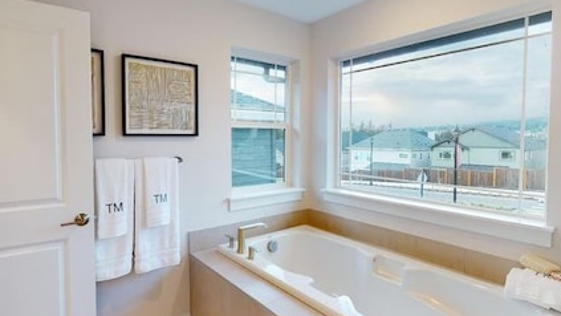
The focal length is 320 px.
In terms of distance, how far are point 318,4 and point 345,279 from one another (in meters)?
2.03

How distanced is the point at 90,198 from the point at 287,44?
1855 mm

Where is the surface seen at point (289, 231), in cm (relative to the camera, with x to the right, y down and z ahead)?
(6, 60, 262)

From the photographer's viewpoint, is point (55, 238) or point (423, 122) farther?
point (423, 122)

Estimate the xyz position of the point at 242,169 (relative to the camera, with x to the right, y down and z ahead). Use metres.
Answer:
(-0.32, 0.09, 2.56)

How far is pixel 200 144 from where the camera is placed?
2195mm

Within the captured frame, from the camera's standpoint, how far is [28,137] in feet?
4.72

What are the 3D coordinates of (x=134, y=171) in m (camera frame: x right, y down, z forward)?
(-0.87, 0.08, 1.85)

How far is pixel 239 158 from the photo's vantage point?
253 cm

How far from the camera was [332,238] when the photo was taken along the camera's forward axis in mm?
2513

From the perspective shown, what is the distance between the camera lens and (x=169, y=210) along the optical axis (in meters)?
1.96

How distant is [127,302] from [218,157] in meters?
1.08

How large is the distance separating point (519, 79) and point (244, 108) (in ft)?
5.73

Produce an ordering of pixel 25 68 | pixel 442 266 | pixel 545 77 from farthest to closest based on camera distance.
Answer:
pixel 442 266 → pixel 545 77 → pixel 25 68

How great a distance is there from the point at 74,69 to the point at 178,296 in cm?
155

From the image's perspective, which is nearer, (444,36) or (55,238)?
(55,238)

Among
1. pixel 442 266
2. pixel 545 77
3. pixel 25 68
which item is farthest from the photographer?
pixel 442 266

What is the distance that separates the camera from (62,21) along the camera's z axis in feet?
4.95

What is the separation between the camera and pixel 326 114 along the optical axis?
8.81 feet

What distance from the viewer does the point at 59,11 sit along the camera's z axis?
150cm

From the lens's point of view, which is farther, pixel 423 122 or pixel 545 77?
pixel 423 122

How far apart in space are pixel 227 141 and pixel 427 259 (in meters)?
1.54

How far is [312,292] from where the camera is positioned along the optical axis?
5.27 ft
